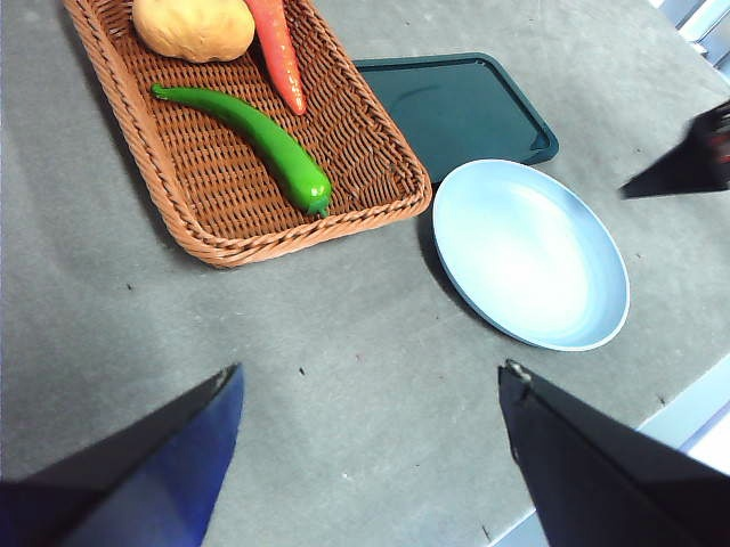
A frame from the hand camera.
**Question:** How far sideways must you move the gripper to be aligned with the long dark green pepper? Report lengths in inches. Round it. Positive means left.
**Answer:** +3

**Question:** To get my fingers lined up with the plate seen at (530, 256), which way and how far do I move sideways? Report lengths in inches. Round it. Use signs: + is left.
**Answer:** -6

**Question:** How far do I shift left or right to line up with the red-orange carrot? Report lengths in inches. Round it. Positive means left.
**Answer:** +3

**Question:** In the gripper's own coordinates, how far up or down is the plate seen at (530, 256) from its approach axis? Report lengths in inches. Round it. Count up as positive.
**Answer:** -3

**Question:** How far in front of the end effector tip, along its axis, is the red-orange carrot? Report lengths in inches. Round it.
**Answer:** 14

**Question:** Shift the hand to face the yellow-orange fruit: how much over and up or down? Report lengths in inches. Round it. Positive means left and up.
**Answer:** (+5, +4)

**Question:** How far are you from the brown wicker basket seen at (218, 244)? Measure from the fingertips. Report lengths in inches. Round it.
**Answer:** 8

